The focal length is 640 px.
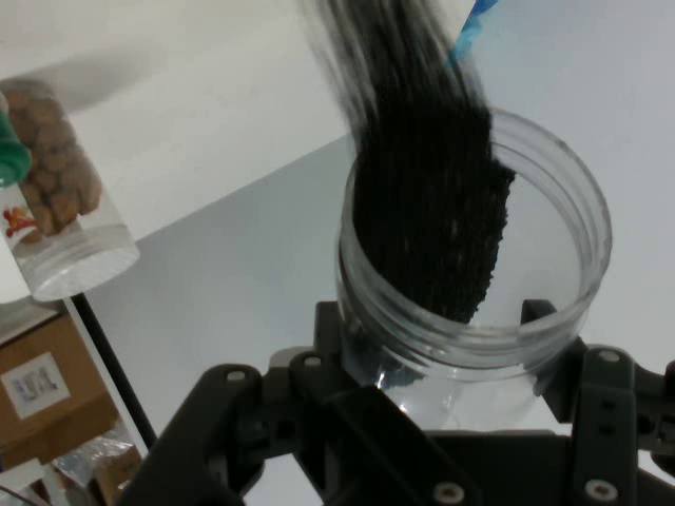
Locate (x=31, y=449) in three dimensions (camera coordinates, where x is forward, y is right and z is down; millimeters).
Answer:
(1232, -587, 379)

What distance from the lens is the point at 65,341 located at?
4.076 ft

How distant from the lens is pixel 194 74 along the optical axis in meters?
0.481

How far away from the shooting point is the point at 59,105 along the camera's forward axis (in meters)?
0.404

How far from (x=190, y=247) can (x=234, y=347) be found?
6.93 inches

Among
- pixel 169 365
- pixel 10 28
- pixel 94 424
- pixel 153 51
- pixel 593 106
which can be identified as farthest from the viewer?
pixel 94 424

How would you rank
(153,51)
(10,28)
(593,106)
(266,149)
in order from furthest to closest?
1. (593,106)
2. (266,149)
3. (153,51)
4. (10,28)

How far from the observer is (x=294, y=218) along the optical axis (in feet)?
3.185

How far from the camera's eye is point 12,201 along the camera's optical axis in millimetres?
361

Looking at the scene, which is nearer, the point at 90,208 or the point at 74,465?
the point at 90,208

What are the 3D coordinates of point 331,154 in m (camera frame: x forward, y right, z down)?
(0.938, -0.010, -0.144)

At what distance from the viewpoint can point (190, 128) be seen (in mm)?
562

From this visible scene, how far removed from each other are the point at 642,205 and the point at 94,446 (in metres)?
1.124

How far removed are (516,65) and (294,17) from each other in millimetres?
443

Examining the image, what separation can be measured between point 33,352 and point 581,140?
105.3 centimetres

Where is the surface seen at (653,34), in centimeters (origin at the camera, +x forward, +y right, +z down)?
(73.4, 35.9, -24.9)

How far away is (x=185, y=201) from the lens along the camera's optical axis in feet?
2.390

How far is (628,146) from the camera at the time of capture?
2.581ft

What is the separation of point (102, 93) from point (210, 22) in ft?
0.290

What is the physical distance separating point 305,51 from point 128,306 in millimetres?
656

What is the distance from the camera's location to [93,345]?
101.0cm

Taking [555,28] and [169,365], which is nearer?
[555,28]
